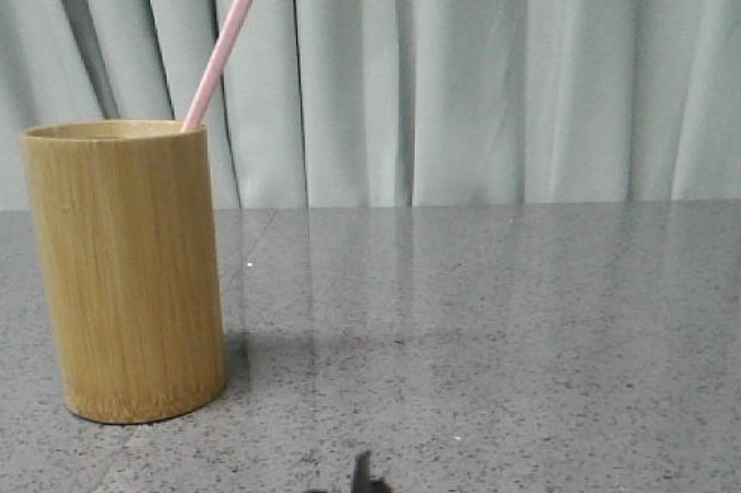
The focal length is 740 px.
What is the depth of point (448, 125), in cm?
72.4
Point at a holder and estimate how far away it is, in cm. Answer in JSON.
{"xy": [131, 269], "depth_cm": 32.1}
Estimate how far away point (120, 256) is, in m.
0.318
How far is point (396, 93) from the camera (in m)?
0.720
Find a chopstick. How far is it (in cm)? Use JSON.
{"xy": [218, 63], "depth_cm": 33.0}
